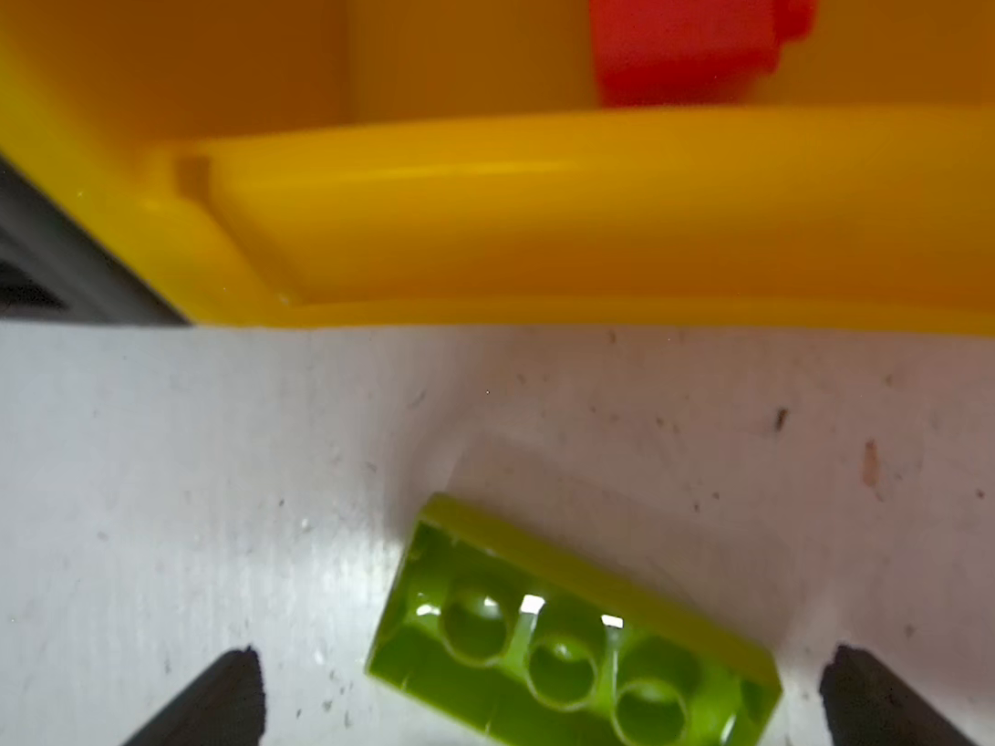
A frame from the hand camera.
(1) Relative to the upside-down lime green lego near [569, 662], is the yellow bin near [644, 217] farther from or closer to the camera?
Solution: closer
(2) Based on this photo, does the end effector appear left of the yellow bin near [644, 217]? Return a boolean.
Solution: true
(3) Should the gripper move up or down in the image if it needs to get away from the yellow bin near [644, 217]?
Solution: down
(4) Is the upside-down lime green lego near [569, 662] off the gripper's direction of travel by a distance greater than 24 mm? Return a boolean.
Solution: false
